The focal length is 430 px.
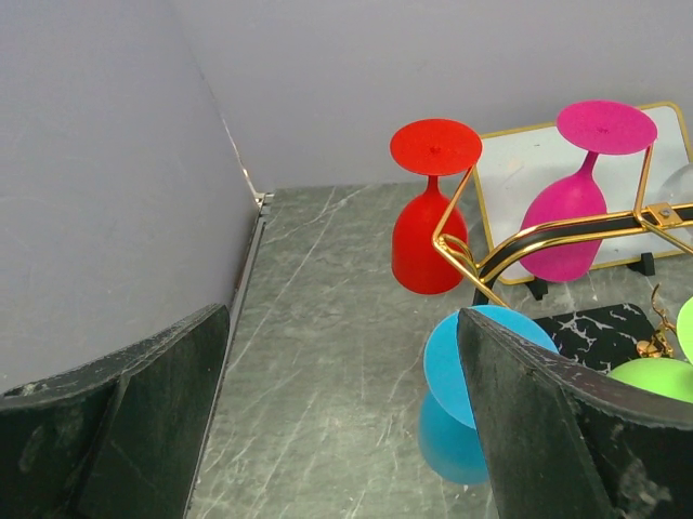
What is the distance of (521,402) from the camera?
93mm

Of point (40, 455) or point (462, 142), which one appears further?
point (462, 142)

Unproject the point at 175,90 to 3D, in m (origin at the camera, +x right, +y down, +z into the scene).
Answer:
(-0.220, -0.223, 0.546)

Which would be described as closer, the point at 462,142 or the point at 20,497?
the point at 20,497

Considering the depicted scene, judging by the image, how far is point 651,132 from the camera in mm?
334

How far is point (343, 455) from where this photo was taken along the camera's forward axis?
495mm

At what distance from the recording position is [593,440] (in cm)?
6.6

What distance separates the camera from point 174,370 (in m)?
0.10

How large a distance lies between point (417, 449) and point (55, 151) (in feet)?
1.54

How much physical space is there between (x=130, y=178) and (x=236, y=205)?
281 millimetres

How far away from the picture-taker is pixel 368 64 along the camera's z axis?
0.60 metres

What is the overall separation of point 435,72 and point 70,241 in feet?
1.65

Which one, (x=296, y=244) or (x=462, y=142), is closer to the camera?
(x=462, y=142)

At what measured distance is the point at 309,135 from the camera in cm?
70.0

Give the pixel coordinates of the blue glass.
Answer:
(448, 373)

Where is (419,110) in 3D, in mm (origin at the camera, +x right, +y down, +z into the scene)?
(114, -232, 647)

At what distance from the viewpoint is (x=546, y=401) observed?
82 mm

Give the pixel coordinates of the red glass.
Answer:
(428,230)

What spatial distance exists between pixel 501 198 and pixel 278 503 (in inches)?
18.64
